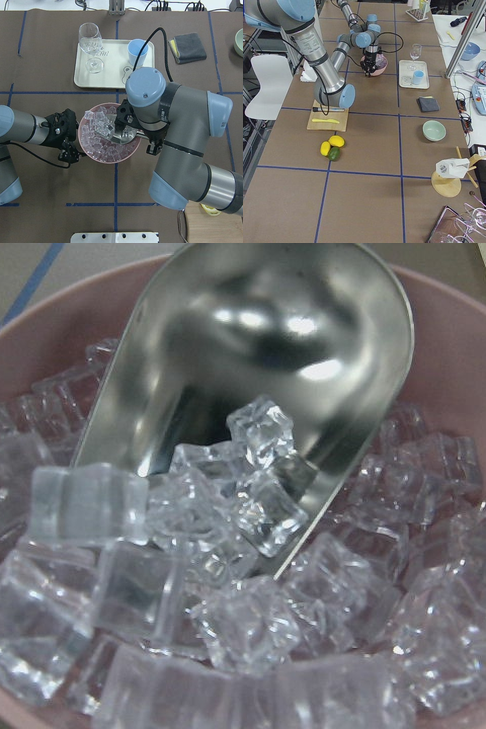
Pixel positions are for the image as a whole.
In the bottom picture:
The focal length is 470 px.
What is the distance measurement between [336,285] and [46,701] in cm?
18.4

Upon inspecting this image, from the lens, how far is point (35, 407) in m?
0.181

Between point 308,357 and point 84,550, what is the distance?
123 millimetres

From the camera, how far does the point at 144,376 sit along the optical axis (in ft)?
0.653

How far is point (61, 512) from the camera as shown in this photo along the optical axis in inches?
5.94

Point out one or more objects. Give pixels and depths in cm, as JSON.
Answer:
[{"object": "scoop", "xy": [248, 343], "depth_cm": 20.5}]

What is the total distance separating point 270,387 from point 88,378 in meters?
0.076

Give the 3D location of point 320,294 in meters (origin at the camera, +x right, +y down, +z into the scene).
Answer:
(0.033, -0.082, 0.201)

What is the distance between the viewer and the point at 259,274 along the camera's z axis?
20.0 cm

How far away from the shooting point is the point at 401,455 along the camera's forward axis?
20.0 centimetres

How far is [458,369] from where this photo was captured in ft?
0.650

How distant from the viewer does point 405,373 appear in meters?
0.182

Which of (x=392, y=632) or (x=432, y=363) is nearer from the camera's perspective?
(x=392, y=632)

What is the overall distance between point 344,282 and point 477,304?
5.3cm

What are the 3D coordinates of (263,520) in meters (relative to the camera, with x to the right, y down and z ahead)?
(0.007, 0.013, 0.177)

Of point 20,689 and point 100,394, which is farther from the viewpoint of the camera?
point 100,394

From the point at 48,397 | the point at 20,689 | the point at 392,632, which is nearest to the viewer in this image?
the point at 20,689

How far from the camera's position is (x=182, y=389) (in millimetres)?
204
